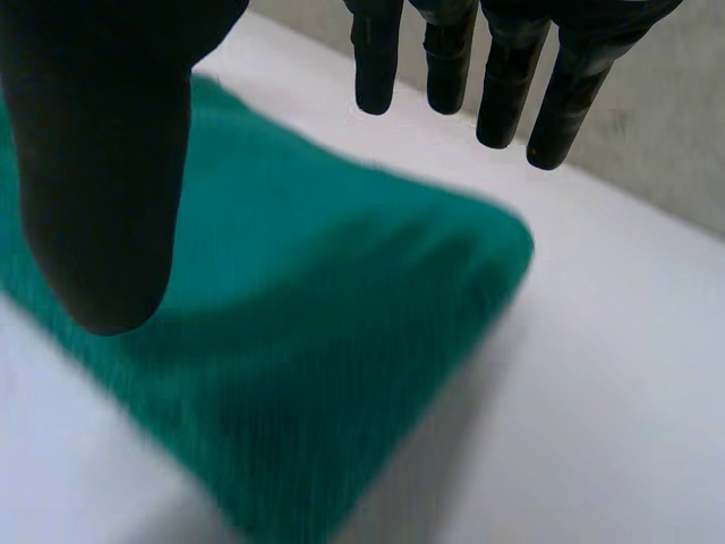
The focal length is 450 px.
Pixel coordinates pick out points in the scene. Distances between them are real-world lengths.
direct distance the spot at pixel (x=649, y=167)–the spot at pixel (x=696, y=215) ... 3.1 in
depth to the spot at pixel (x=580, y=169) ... 22.9 in
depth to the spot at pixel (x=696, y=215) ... 20.7 in
